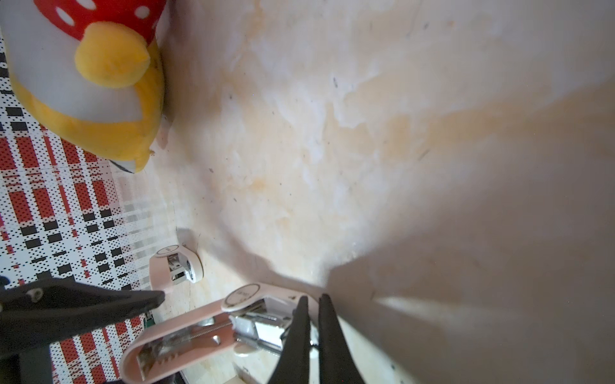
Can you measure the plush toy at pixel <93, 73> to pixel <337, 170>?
136 millimetres
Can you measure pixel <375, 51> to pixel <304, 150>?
42 millimetres
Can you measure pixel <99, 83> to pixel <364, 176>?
148 millimetres
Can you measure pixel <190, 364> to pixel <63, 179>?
737 millimetres
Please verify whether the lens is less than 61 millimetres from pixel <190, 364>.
no
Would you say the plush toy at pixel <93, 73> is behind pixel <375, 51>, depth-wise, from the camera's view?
yes
